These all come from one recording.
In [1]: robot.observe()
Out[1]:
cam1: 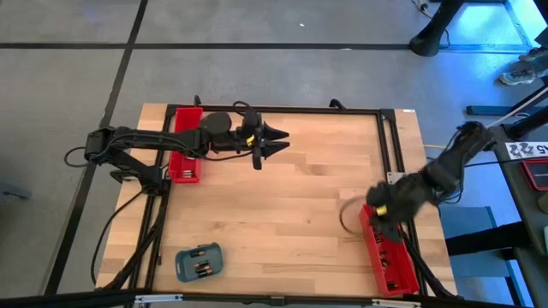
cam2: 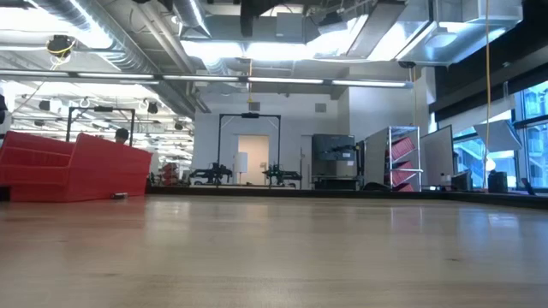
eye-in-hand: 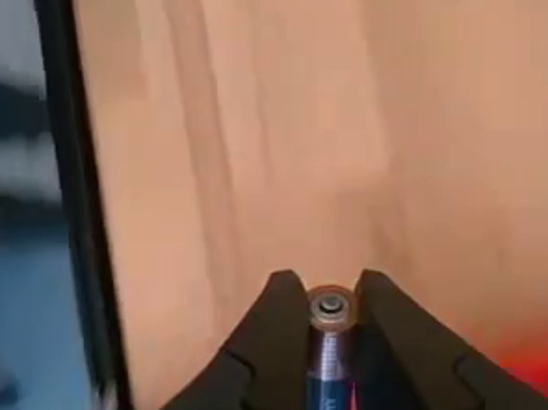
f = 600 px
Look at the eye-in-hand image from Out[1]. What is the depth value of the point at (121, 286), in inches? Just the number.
15.0
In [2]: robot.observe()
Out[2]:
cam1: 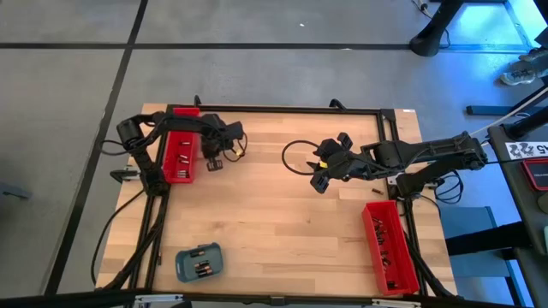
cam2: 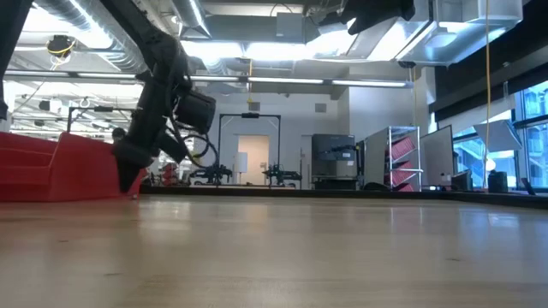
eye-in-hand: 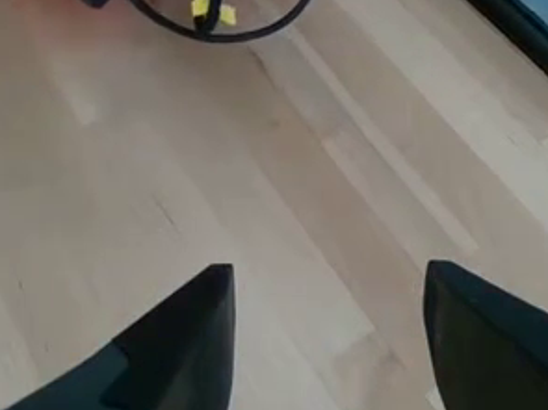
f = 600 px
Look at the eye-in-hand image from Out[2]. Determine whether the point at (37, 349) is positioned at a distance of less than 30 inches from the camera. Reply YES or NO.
YES
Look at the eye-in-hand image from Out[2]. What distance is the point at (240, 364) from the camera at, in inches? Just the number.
14.4
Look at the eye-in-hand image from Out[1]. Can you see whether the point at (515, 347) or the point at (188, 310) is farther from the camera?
point at (188, 310)
